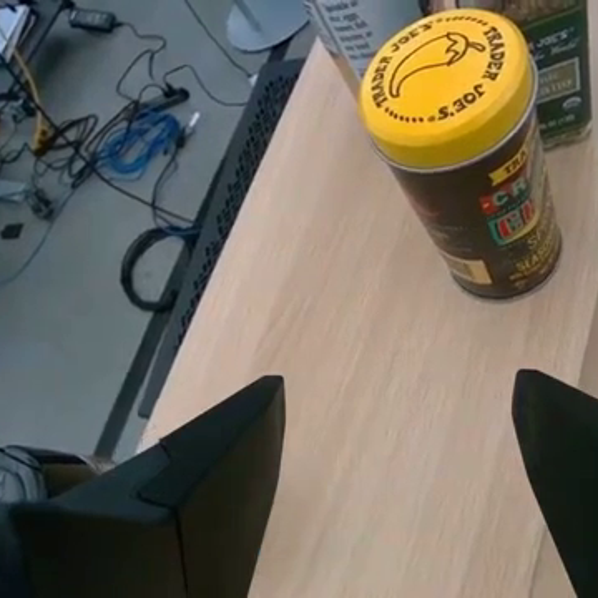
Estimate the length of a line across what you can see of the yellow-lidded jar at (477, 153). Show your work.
Real size ≈ 4.0 cm
Edge pixels: (405, 189), (535, 125)
Apparent size = √((535 - 405)² + (189 - 125)²) = 145 px
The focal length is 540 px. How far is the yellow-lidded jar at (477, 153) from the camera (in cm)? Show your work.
Depth = focal length · real size / apparent size = 540 · 4.0 / 145 = 14.9 cm
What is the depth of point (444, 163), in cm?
14.7
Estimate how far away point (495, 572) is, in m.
0.190
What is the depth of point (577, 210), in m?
0.230
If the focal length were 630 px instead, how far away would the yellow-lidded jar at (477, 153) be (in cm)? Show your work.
Depth = focal length · real size / apparent size = 630 · 4.0 / 145 = 17.4 cm
